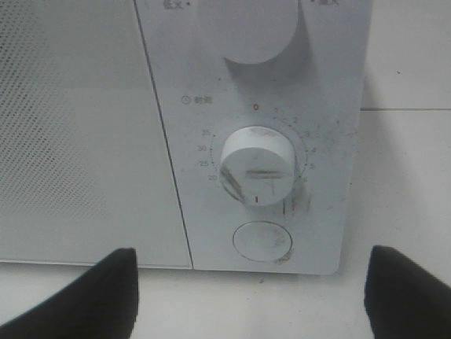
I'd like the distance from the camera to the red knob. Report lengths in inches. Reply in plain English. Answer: This image doesn't seem to have a red knob in it.
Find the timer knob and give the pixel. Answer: <258, 167>
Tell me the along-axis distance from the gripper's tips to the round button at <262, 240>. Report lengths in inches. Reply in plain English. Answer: Still 4.0 in.
